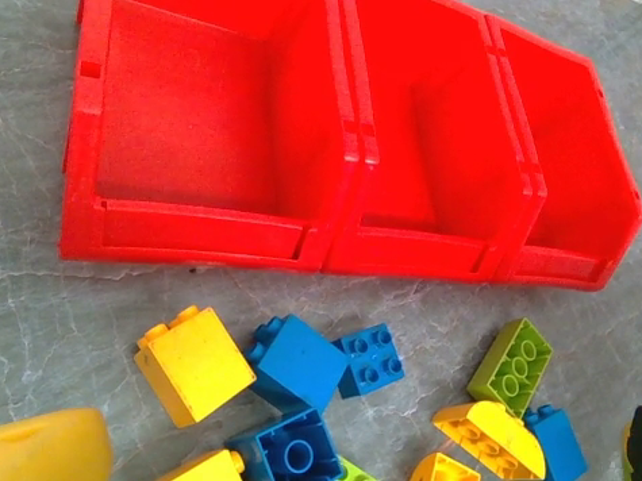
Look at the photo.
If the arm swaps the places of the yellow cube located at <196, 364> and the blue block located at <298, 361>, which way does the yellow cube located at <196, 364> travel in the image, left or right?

right

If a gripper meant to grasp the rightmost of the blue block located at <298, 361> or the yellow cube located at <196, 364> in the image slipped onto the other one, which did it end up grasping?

the yellow cube

